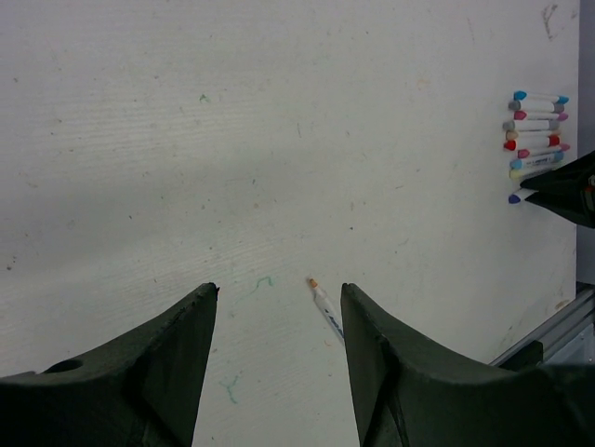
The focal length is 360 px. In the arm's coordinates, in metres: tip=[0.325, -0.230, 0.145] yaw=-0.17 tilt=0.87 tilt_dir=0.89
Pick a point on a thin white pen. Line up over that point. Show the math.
Thin white pen: at (321, 298)
Spot straight below the gripper: (195, 241)
Offset right in the picture ≈ 0.110 m
Offset up in the picture ≈ -0.059 m
Picture right, in the arm's axes = (cos(yaw), sin(yaw)) = (cos(-0.17), sin(-0.17)) = (0.986, -0.169)
Picture up, in the arm's axes = (-sin(yaw), cos(yaw)) = (0.169, 0.986)
Move = offset right * picture right + offset up * picture up = 0.110 * (0.986, -0.169) + (-0.059) * (0.169, 0.986) = (0.098, -0.077) m
Target = tip + move = (0.325, -0.230) + (0.098, -0.077) = (0.423, -0.307) m
Distance to move = sqrt(0.098^2 + (-0.077)^2) = 0.125 m
Already lined up (within 0.02 m)? 0.125 >= 0.02, so no
